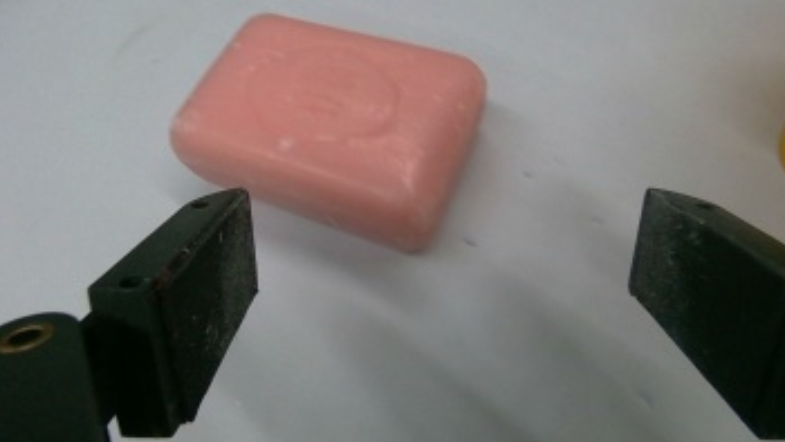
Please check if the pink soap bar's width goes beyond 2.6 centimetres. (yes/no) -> yes
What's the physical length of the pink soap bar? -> 7.7 centimetres
